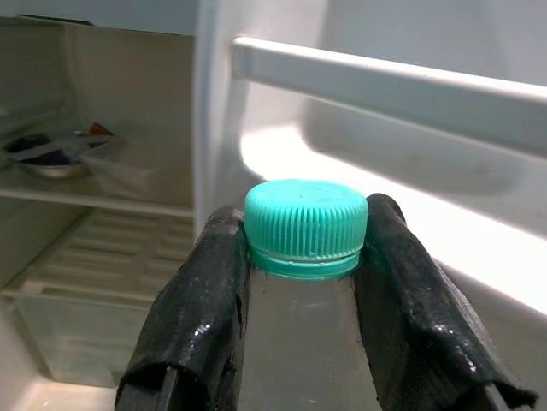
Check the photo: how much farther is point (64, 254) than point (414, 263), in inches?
20.9
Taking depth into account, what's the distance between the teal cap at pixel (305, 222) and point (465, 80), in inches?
2.1
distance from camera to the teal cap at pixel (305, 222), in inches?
2.7
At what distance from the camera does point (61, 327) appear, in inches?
22.6
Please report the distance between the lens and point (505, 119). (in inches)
3.1
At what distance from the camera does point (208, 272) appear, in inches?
2.5
